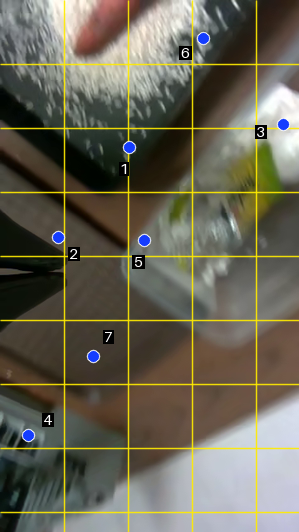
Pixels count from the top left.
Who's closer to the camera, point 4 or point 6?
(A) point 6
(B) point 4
(A) point 6
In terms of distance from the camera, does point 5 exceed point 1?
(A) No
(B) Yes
(A) No
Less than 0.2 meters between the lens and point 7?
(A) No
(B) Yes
(A) No
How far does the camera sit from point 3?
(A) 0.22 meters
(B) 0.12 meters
(A) 0.22 meters
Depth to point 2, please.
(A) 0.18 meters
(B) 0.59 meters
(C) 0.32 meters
(C) 0.32 meters
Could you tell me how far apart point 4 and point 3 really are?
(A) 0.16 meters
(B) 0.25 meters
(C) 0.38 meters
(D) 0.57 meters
(D) 0.57 meters
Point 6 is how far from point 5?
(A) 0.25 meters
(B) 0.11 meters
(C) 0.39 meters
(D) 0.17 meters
(D) 0.17 meters
